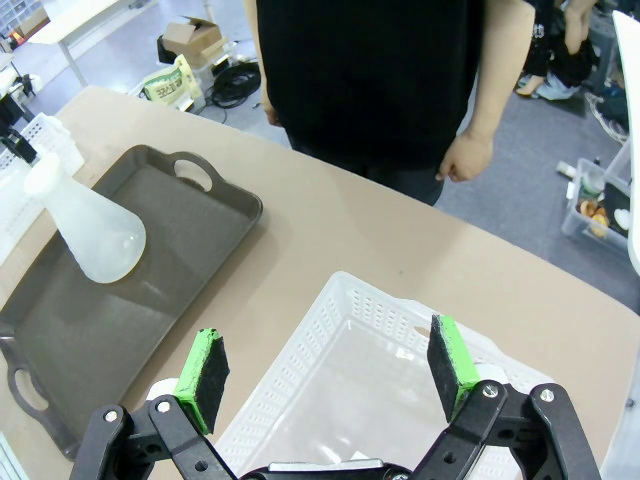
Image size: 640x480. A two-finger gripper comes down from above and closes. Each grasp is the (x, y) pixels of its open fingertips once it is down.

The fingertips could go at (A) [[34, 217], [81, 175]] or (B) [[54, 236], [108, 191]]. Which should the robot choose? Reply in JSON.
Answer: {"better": "A", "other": "misses"}

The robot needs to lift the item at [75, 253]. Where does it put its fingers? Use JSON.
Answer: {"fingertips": [[37, 218], [81, 167]]}

